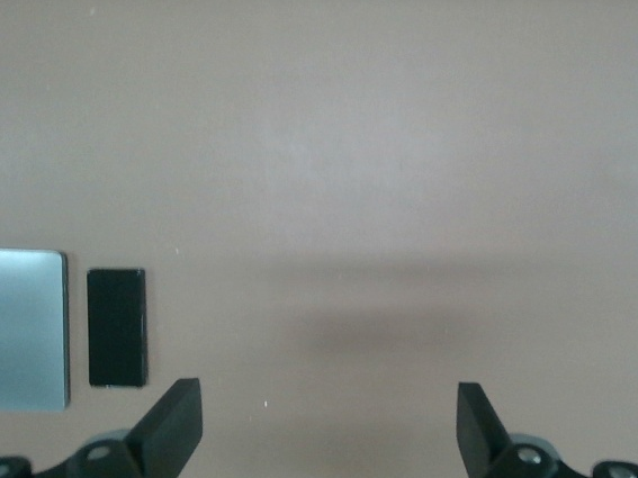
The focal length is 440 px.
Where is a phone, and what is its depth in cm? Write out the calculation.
Location: (118, 326)
Edge pixels: (116, 268), (118, 385)
Size in pixels = sqrt((118 - 116)^2 + (385 - 268)^2) = 117 px
Physical size: about 15.4 cm
Depth = focal length * physical size / size in pixels = 440 * 15.4 / 117 = 57.9 cm
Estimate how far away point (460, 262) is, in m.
0.562
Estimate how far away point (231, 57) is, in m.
0.541
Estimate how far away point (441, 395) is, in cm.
57.5
